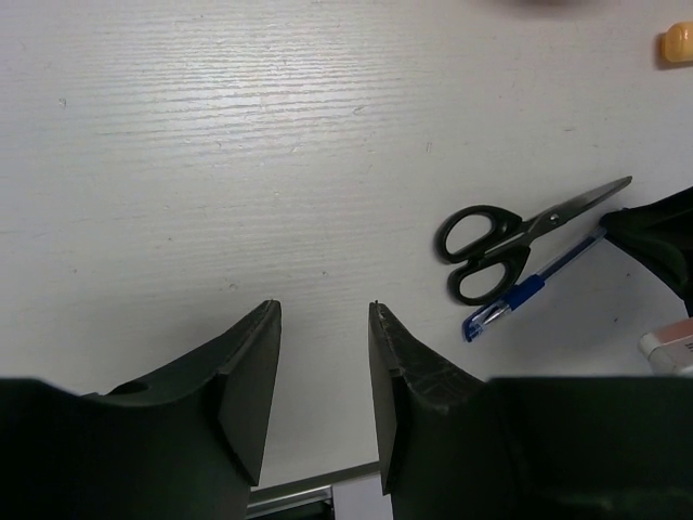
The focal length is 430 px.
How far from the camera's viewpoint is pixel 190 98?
220 millimetres

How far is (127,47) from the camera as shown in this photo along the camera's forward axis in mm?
209

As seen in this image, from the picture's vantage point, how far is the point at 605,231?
0.298 m

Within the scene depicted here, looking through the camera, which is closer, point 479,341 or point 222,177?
point 222,177

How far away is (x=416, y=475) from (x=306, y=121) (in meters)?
0.209

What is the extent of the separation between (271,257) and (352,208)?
0.182 ft

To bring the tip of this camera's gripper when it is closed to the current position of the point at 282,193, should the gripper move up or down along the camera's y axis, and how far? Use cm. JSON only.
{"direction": "up", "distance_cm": 5.7}

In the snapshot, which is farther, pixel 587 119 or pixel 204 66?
pixel 587 119

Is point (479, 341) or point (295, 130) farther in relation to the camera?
point (479, 341)

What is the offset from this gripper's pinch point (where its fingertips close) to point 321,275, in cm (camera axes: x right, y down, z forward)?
(-0.5, -1.0, 10.4)

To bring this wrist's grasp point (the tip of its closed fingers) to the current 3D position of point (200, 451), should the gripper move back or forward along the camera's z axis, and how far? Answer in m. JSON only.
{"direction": "back", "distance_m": 0.081}

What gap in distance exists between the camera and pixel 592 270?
0.999ft

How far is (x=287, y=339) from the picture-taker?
254 mm

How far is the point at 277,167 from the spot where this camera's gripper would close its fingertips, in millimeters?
116

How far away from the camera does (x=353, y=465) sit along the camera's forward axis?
28.1 centimetres

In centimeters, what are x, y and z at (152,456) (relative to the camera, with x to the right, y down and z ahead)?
(-2.4, 2.5, 5.5)

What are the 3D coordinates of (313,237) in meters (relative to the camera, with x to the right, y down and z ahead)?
(-0.014, -0.015, 0.248)

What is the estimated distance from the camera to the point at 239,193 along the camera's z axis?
234 mm

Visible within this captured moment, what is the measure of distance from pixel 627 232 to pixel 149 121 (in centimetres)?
29.1

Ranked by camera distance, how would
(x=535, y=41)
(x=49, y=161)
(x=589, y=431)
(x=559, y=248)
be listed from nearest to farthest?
(x=589, y=431) < (x=49, y=161) < (x=535, y=41) < (x=559, y=248)

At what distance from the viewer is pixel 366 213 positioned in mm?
254

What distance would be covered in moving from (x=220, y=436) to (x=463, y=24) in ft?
0.862

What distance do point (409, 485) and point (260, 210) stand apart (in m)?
0.191

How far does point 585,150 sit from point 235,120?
230mm

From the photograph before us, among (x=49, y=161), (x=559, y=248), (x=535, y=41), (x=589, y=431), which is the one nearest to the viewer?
(x=589, y=431)

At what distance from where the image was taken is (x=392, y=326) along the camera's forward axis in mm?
117

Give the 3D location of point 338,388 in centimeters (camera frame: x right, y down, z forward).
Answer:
(0.0, 7.8, 26.8)
